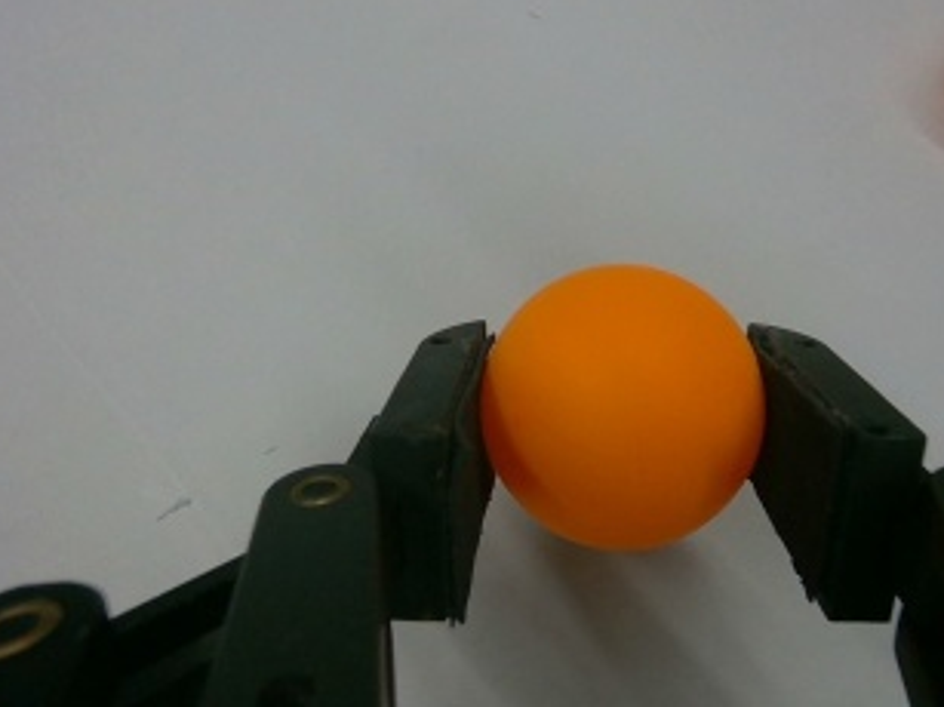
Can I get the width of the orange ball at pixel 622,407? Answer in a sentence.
The width across the orange ball at pixel 622,407 works out to 3.5cm.
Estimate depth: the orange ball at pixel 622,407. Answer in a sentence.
The depth at the orange ball at pixel 622,407 is 7.4cm.
